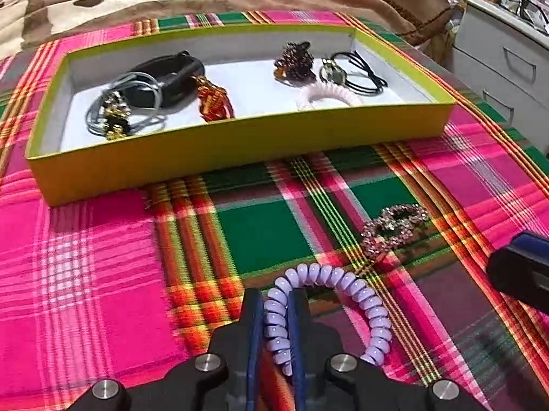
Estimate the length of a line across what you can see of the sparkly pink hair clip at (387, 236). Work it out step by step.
True size ≈ 2.0 cm
Edges: (374, 217), (397, 249)
Size in pixels = √((397 − 374)² + (249 − 217)²) = 39 px
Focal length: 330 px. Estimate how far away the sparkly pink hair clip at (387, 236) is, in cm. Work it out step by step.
Distance from the camera = focal length × true size ÷ size in pixels = 330 × 2.0 ÷ 39 = 16.9 cm
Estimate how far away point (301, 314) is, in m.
0.102
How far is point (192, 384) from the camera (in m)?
0.070
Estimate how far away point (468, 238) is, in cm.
17.2
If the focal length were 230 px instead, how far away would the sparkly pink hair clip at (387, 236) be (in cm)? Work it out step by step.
Distance from the camera = focal length × true size ÷ size in pixels = 230 × 2.0 ÷ 39 = 11.8 cm
